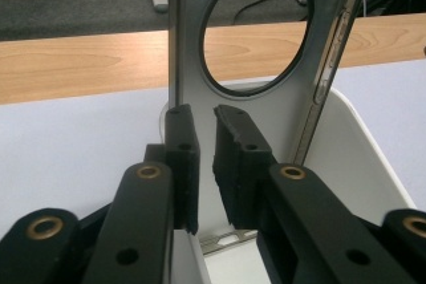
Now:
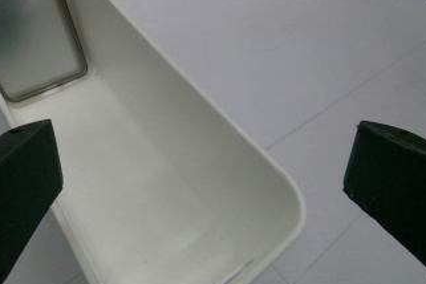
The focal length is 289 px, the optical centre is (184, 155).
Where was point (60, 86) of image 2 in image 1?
[240, 234]
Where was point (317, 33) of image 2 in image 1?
out of view
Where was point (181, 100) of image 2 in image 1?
out of view
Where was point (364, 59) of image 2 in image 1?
out of view
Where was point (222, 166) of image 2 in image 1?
out of view
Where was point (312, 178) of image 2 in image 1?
out of view
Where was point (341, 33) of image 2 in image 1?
out of view
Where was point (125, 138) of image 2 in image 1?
out of view
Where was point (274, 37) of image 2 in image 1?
out of view
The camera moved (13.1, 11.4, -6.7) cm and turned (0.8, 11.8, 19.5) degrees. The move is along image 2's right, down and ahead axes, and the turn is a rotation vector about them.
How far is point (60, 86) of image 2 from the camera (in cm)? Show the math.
Match in image 1: (240, 234)
Lens distortion: small
With the camera's turn undone = (240, 234) rotated by (-0.8, -11.8, -19.5) degrees = (204, 223)
Disparity in x = 204 - 60 = 144 px
Pixels from centre = 204 - 184 = 20 px
Depth = (focal length · move right - pixels from centre · move ahead) / disparity = (289 · 13.1 - 20 · (-6.7)) / 144 = (3785.9 - (-134)) / 144 = 3919.9 / 144 = 27.2 cm
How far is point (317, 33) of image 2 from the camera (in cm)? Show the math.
Match in image 1: out of view, so can't triangulate
Estimated depth ≈ 38.1 cm
